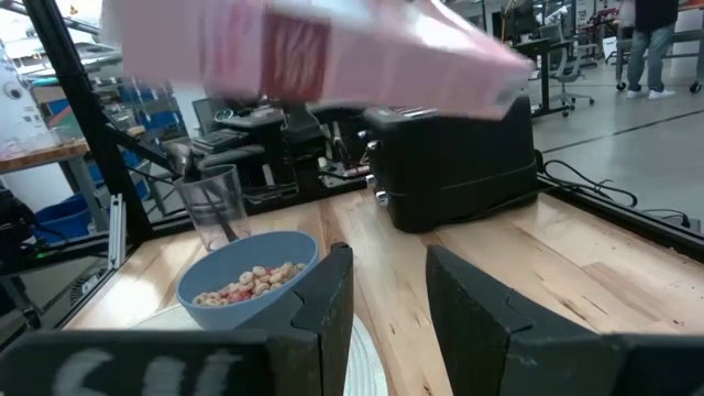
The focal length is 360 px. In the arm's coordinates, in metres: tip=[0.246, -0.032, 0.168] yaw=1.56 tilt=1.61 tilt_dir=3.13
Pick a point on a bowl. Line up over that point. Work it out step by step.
Bowl: pixel (267, 249)
Going straight down, the gripper lands: below the image
Error right in the image ≈ -0.150 m
Error up in the image ≈ 0.297 m
Image right, in the arm's axes = (cos(yaw), sin(yaw)) = (cos(1.56), sin(1.56)) = (0.011, 1.000)
Image up, in the arm's axes = (-sin(yaw), cos(yaw)) = (-1.000, 0.011)
Move = error right * image right + error up * image up = -0.150 * (0.011, 1.000) + 0.297 * (-1.000, 0.011) = (-0.299, -0.147) m
Goal = tip + move = (0.246, -0.032) + (-0.299, -0.147) = (-0.053, -0.179) m
Distance to move = sqrt((-0.299)^2 + (-0.147)^2) = 0.333 m
Lined up before moving (within 0.02 m)? 0.333 >= 0.02, so no
